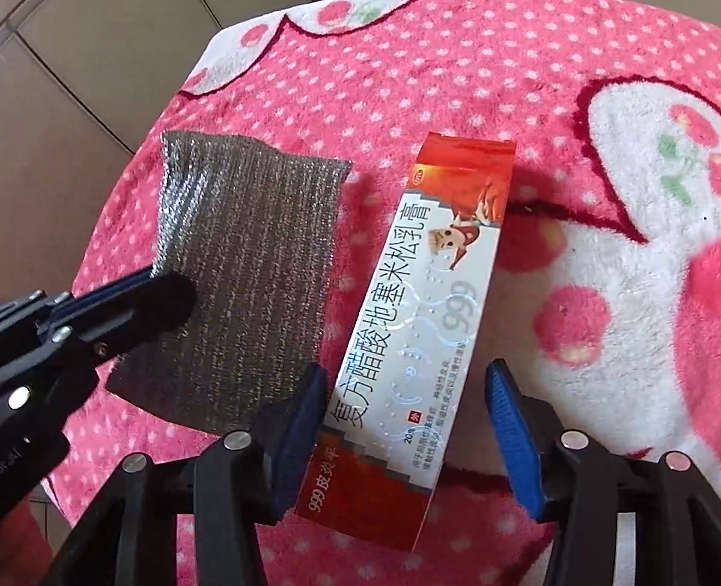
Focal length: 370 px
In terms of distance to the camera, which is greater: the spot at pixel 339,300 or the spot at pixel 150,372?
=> The spot at pixel 339,300
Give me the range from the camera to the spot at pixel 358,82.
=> 20.1 centimetres
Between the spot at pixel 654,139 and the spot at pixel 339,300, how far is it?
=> 17.4 centimetres
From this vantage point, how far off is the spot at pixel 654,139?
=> 12.8 centimetres
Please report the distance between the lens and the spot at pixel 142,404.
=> 12.0 centimetres
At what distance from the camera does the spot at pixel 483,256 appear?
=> 11.6 centimetres
